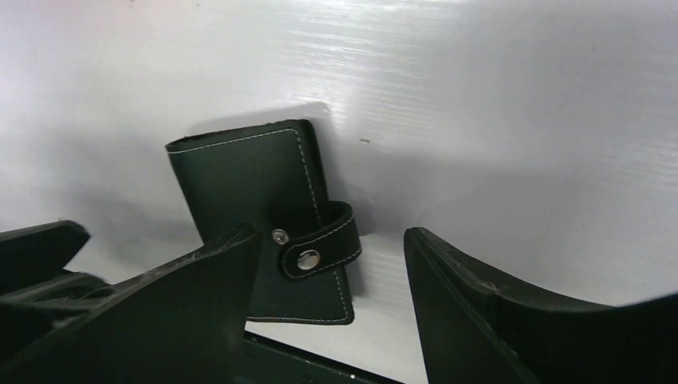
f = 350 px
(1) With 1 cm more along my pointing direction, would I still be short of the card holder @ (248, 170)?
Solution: yes
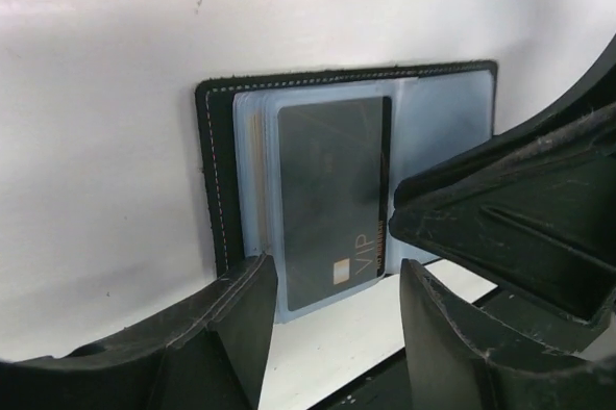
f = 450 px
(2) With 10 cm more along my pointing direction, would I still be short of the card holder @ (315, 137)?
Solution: no
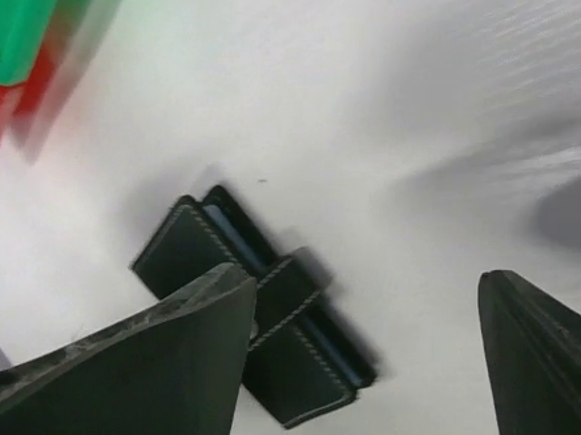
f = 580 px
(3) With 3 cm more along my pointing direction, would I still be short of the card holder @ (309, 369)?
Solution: no
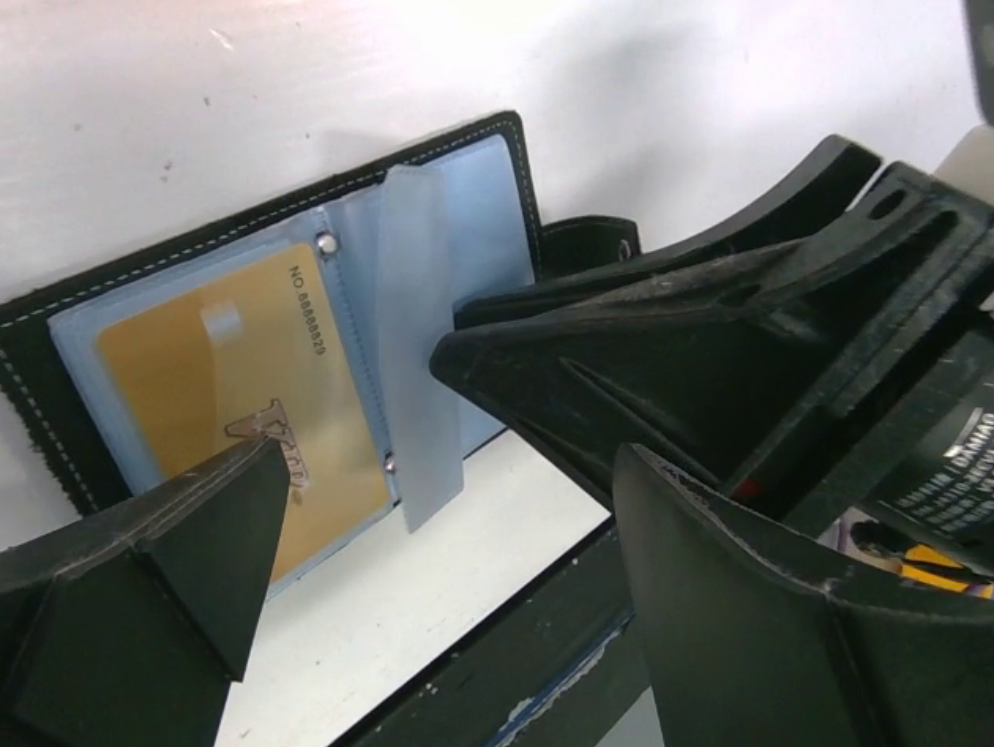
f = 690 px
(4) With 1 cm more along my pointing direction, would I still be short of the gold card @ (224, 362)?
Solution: yes
